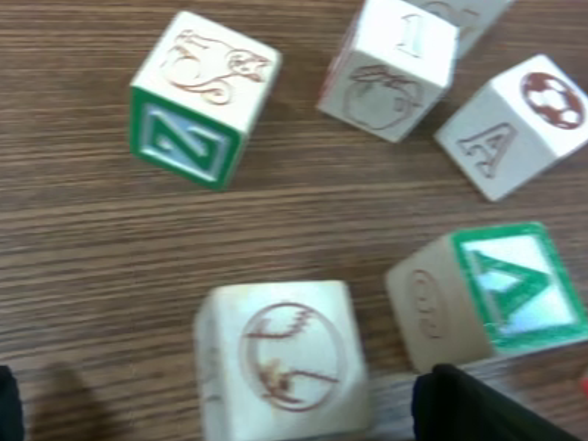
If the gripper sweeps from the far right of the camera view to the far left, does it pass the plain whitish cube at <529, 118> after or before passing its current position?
Before
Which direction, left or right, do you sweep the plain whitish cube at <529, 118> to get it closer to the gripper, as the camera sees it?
Left
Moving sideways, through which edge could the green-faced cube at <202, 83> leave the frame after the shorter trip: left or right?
Left
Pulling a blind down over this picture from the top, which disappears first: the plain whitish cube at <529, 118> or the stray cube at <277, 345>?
The plain whitish cube
